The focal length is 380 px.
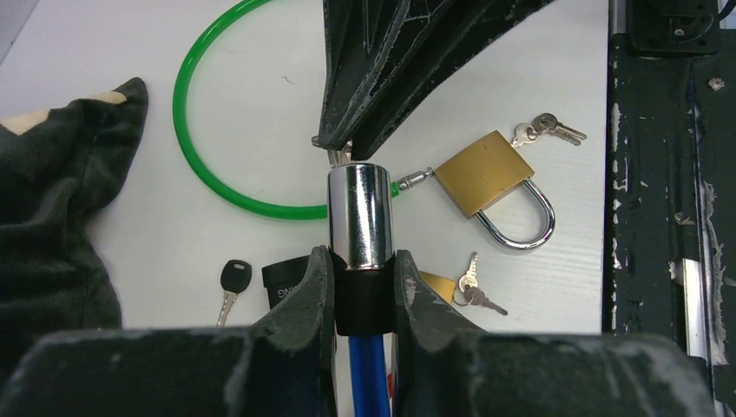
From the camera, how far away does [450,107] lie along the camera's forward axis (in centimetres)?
35.3

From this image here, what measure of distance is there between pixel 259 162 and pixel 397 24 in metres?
0.281

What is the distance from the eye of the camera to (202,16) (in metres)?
0.444

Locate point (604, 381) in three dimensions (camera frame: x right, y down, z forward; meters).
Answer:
(0.020, 0.015, 0.032)

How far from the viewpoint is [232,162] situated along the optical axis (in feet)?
1.217

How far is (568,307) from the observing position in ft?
0.929

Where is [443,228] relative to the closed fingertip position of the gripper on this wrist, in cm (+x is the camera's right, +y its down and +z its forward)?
(6.0, -0.3, 16.8)

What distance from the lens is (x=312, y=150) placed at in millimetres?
361

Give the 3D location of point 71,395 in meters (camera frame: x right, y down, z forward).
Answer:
(-0.025, 0.015, 0.031)

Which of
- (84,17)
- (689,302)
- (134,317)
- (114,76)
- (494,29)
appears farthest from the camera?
(84,17)

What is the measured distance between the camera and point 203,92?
406 millimetres

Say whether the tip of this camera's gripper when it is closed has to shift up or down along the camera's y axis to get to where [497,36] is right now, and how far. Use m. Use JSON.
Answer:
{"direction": "up", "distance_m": 0.074}

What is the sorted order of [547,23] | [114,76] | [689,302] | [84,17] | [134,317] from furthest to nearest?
[84,17], [114,76], [547,23], [134,317], [689,302]

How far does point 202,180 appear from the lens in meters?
0.360

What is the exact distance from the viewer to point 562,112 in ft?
1.097

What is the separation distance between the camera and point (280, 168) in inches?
14.19

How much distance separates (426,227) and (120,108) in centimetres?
34.0

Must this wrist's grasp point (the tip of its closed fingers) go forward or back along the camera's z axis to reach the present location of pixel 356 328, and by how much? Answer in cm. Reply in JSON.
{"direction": "back", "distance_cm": 2.7}

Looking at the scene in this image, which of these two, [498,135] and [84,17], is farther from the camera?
[84,17]

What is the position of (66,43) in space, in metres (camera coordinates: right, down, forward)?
(-0.386, -0.209, 0.466)

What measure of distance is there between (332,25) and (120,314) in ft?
1.094

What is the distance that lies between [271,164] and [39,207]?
18.9cm

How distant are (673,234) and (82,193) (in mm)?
503

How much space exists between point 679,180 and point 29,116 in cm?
55.2

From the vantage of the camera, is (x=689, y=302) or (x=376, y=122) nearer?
(x=376, y=122)

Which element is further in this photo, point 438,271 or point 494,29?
point 438,271

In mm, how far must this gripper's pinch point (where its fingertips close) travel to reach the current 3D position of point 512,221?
198
